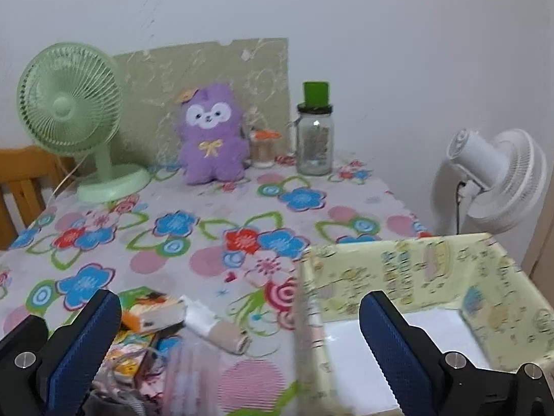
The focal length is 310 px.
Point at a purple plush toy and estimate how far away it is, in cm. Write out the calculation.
Location: (215, 149)
Endpoints: (180, 135), (241, 131)
Span in the image = sqrt((241 - 180)^2 + (135 - 131)^2) = 61 px
Actual span: about 12.7 cm
Depth = focal length * actual span / span in the image = 310 * 12.7 / 61 = 64.5 cm
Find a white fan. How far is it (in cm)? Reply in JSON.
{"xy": [505, 169], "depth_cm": 55.4}
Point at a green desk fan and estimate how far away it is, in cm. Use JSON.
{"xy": [68, 93], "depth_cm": 45.1}
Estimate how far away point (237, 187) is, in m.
0.601
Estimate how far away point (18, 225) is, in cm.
81.6
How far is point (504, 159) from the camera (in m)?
0.561
